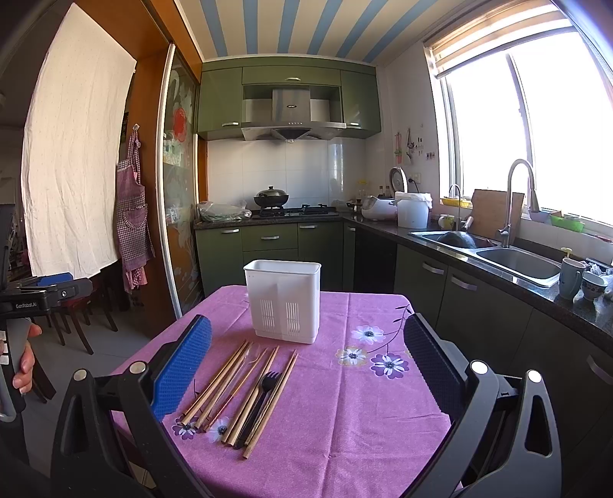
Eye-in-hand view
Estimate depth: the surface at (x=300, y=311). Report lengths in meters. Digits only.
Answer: 0.438
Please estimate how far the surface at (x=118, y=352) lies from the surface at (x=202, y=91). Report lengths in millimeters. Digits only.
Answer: 2344
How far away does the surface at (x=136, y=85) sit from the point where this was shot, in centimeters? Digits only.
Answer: 100.2
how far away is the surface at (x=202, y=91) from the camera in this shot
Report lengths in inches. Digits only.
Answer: 65.9
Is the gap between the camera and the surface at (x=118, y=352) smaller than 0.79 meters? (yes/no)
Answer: no
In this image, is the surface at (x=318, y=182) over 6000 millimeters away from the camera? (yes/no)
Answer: no
